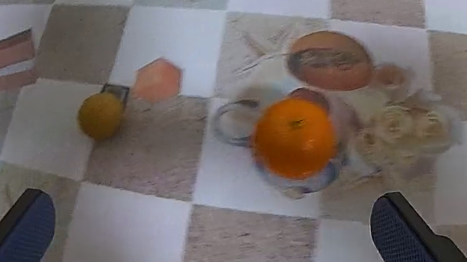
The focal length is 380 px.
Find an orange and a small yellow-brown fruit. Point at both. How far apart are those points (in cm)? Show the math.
Orange: at (295, 145), depth ≈ 17.1 cm
Small yellow-brown fruit: at (99, 116), depth ≈ 20.3 cm
Offset across the image ≈ 10.0 cm
Depth offset = 20.3 − 17.1 = 3.2 cm
Distance = √(offset across the image² + depth offset²) = √(10.0² + 3.2²) = 10.5 cm
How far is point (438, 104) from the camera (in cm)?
19.7
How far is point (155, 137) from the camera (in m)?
0.21
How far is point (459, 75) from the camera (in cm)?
20.2
